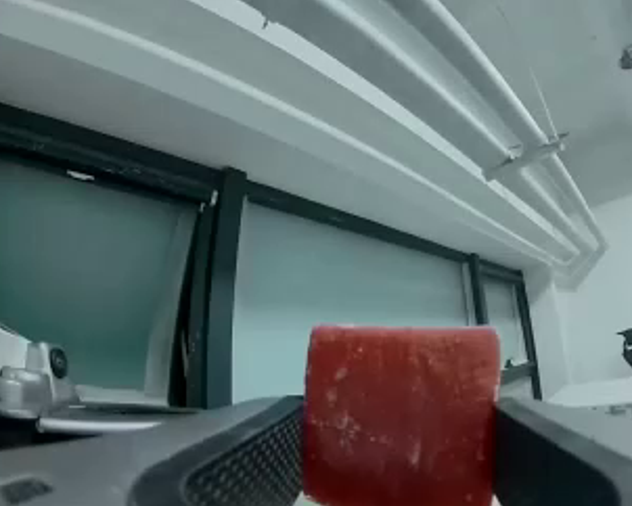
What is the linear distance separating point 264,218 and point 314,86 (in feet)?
1.735

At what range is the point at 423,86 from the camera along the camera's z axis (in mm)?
966

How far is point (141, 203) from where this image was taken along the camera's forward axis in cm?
107.9

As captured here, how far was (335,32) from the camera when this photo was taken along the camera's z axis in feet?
2.642

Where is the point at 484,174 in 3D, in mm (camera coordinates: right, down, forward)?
(823, -397, 1390)

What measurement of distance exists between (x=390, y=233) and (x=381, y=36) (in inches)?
37.60

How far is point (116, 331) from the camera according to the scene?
3.227ft

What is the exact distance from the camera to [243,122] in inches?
35.86

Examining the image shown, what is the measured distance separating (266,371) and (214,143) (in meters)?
0.782

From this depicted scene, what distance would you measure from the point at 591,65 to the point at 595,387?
2656 millimetres

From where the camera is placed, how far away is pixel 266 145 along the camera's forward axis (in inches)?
39.27

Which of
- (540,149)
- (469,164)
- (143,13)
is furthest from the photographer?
(469,164)

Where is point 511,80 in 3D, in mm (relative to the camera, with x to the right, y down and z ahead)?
(1592, -1494, 2129)

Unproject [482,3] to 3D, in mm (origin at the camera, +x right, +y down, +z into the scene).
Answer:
(1014, -1686, 1563)

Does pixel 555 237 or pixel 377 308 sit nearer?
pixel 377 308

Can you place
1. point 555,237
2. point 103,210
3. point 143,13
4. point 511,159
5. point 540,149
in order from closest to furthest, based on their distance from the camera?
1. point 143,13
2. point 103,210
3. point 540,149
4. point 511,159
5. point 555,237

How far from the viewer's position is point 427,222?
1517mm

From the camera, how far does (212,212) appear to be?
1.070 m

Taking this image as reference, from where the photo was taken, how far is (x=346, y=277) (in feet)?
4.668

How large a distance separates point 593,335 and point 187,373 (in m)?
3.690

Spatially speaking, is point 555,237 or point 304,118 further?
point 555,237

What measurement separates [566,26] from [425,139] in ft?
6.003

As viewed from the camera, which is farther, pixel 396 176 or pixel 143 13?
pixel 396 176
